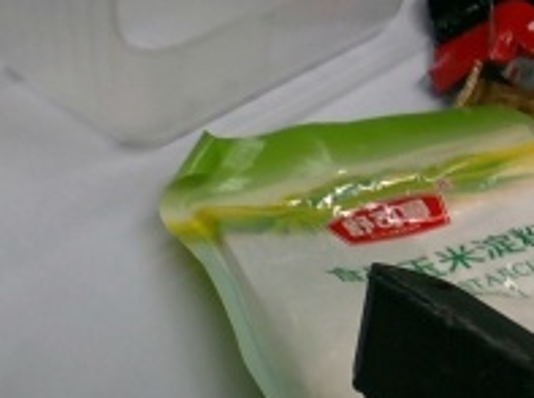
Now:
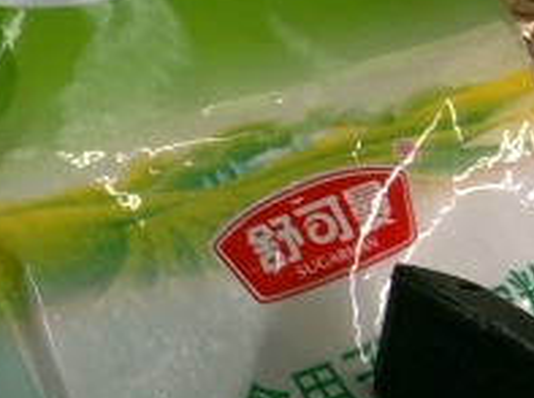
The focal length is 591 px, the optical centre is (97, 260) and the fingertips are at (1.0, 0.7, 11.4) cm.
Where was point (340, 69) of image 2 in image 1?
[407, 151]
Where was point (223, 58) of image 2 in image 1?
[338, 151]
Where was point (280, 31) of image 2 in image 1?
[373, 138]
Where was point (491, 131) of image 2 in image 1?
[507, 172]
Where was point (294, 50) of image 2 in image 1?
[380, 145]
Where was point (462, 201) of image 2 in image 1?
[480, 205]
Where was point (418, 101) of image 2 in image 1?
[453, 161]
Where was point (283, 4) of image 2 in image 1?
[376, 128]
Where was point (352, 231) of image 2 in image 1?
[403, 222]
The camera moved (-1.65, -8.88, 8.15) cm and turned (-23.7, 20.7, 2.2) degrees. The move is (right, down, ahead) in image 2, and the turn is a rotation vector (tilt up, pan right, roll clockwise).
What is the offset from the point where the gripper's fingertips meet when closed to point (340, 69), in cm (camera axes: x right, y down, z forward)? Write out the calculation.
Match in image 1: (407, 151)
Lens distortion: small
Corrected for the turn = (407, 151) rotated by (23.7, -20.7, -2.2) degrees = (188, -119)
Disparity in y = -119 − 69 = -188 px
Pixels from centre = -119 − 260 = -379 px
Depth = (focal length × move down − pixels from centre × move ahead) / disparity = (591 × (-8.88) − (-379) × 8.15) / (-188) = (-5248.08 − (-3088.85)) / (-188) = -2159.23 / (-188) = 11.5 cm
Right of the camera = (x − centre x) × depth / focal length = (340 − 97) × 11.5 / 591 = 4.7 cm
Down from the camera = (y − centre y) × depth / focal length = (69 − 260) × 11.5 / 591 = -3.7 cm
Offset = (right, down, depth) − fingertips = (4.7, -3.7, 11.5) − (1.0, 0.7, 11.4) = (3.7, -4.4, 0.1) cm
Would the fingertips close on that exact spot? no
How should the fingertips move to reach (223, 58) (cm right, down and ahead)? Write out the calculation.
Match in image 1: (338, 151)
Lens distortion: small
Corrected for the turn = (338, 151) rotated by (23.7, -20.7, -2.2) degrees = (121, -127)
Disparity in y = -127 − 58 = -185 px
Pixels from centre = -127 − 260 = -387 px
Depth = (focal length × move down − pixels from centre × move ahead) / disparity = (591 × (-8.88) − (-387) × 8.15) / (-185) = (-5248.08 − (-3154.05)) / (-185) = -2094.03 / (-185) = 11.3 cm
Right of the camera = (x − centre x) × depth / focal length = (223 − 97) × 11.3 / 591 = 2.4 cm
Down from the camera = (y − centre y) × depth / focal length = (58 − 260) × 11.3 / 591 = -3.9 cm
Offset = (right, down, depth) − fingertips = (2.4, -3.9, 11.3) − (1.0, 0.7, 11.4) = (1.4, -4.6, -0.1) cm
Would the fingertips close on that exact spot? no
